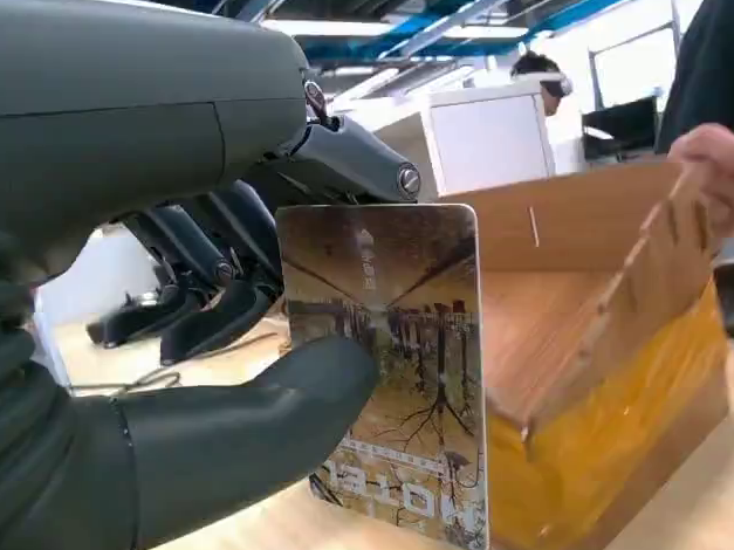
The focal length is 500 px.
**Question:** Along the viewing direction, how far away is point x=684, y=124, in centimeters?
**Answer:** 61.8 centimeters from the camera.

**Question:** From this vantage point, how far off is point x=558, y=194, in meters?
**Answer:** 0.296 meters from the camera.

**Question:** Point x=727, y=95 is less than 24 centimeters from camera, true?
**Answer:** No

